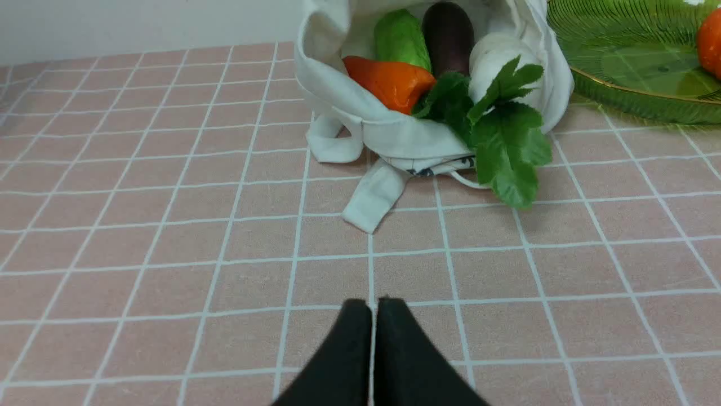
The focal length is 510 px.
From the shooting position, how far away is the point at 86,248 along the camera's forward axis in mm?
335

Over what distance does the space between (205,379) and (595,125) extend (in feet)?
1.086

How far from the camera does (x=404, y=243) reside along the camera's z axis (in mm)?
319

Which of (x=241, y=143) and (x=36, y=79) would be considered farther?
(x=36, y=79)

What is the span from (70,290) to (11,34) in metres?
0.376

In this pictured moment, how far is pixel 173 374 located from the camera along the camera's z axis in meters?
0.262

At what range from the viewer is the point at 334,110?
1.049 feet

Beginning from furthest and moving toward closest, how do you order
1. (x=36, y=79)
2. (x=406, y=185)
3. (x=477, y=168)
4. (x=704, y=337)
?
(x=36, y=79), (x=406, y=185), (x=477, y=168), (x=704, y=337)

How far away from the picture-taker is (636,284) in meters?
0.285

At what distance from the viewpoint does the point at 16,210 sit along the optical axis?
0.370m

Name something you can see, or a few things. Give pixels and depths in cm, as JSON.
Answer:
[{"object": "dark purple vegetable", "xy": [448, 36], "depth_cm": 42.6}]

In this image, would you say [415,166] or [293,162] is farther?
[293,162]

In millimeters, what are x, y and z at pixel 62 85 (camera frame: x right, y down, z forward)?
(-300, -124, 510)

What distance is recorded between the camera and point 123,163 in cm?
40.4

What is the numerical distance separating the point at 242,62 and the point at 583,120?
1.081ft

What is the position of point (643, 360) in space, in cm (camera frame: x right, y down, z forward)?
(13.7, 7.4, 25.0)

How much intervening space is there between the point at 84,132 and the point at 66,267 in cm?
16.4

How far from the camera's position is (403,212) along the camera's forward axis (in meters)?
0.340
